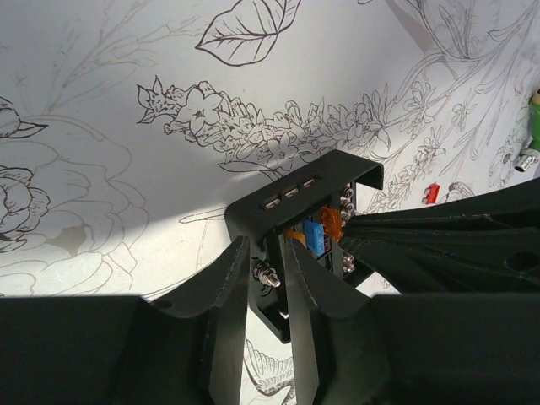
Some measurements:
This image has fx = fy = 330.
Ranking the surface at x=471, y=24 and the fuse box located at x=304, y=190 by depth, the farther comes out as the surface at x=471, y=24.
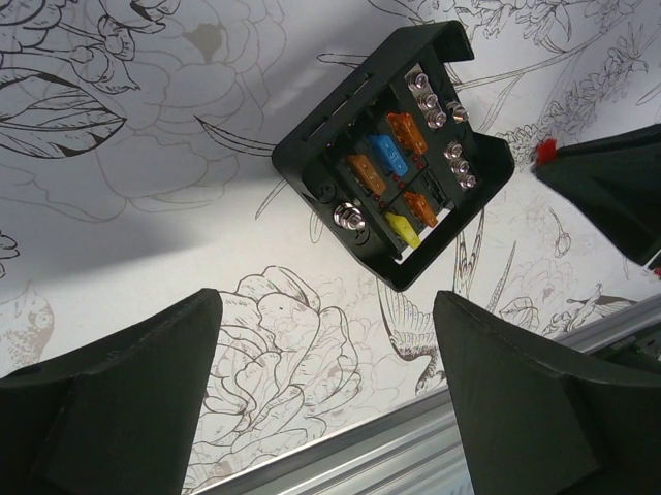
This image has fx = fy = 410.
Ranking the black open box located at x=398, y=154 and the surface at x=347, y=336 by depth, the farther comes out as the surface at x=347, y=336.
